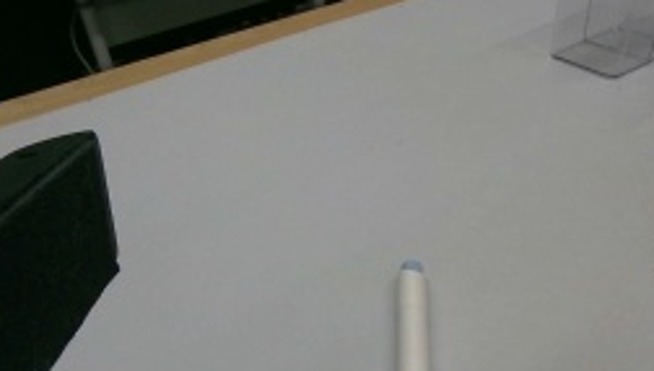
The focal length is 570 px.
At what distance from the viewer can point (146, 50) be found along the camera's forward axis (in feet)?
6.788

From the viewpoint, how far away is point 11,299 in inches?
2.73

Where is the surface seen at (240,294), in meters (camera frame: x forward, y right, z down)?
(0.275, -0.042, 0.053)

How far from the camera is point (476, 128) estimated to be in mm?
370

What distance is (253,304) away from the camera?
269 millimetres

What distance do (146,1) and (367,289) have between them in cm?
173.1

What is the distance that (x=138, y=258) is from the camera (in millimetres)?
304

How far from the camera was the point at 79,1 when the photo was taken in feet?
5.390

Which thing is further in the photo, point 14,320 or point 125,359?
point 125,359

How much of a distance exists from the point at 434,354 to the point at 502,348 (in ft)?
0.091

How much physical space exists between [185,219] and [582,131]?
253 millimetres

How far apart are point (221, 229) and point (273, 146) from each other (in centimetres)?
8.5

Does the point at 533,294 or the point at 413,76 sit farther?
the point at 413,76

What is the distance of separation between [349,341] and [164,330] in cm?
8.5

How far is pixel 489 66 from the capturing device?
0.443 m

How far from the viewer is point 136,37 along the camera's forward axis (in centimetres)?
182.4

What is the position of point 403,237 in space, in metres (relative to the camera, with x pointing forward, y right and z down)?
(0.293, 0.040, 0.027)

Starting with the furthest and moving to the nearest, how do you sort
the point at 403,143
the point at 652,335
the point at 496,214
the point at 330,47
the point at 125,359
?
the point at 330,47 > the point at 403,143 > the point at 496,214 > the point at 125,359 > the point at 652,335

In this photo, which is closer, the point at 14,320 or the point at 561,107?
the point at 14,320

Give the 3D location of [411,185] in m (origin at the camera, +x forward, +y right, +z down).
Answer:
(0.328, 0.050, 0.000)

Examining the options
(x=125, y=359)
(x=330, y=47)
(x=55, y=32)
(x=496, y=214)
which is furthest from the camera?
(x=55, y=32)

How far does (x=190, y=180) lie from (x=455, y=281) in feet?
0.592

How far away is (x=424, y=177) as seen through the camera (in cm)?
33.3
